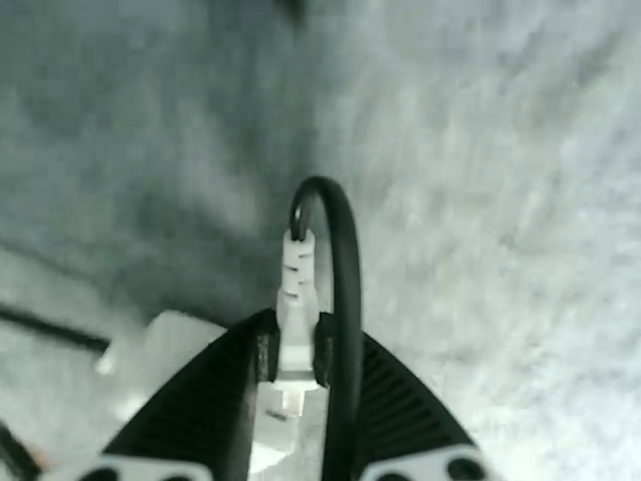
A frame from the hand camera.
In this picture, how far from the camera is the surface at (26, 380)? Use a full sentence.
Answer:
The camera is separated from the surface at (26, 380) by 14.5 centimetres.
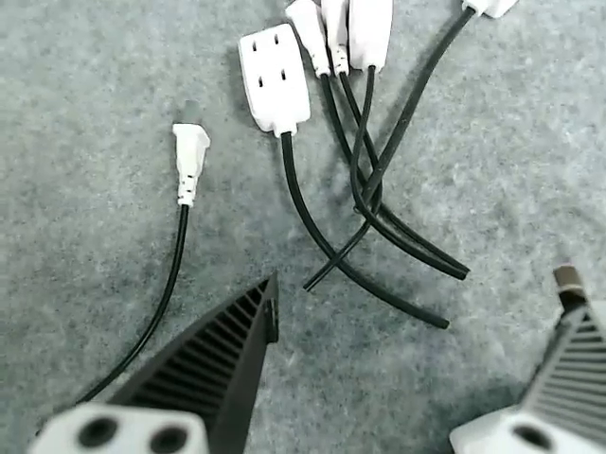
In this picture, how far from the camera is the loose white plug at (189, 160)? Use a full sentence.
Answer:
The camera is separated from the loose white plug at (189, 160) by 20.8 centimetres.
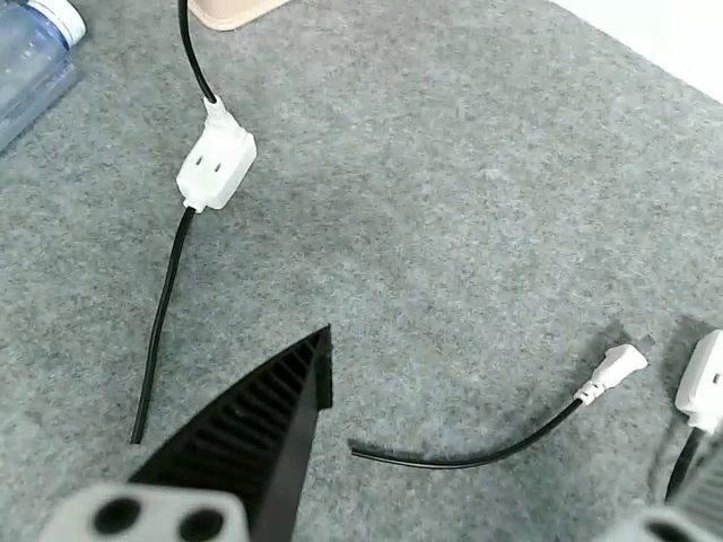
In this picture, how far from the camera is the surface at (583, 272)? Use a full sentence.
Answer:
The camera is separated from the surface at (583, 272) by 30.4 centimetres.
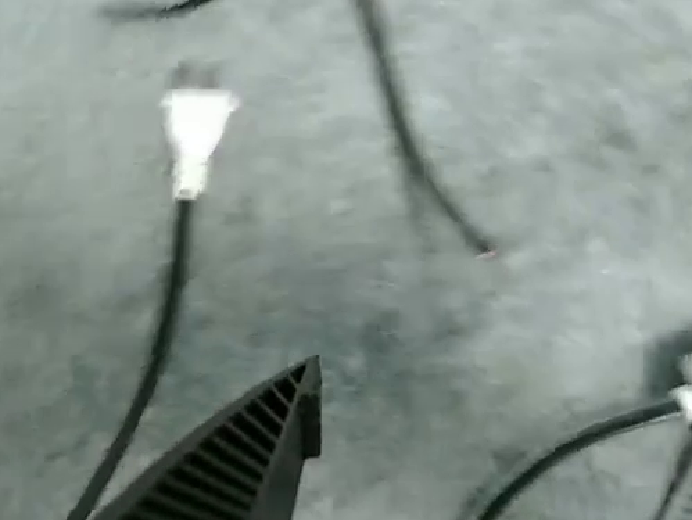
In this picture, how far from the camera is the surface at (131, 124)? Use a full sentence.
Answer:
The camera is separated from the surface at (131, 124) by 25.3 centimetres.
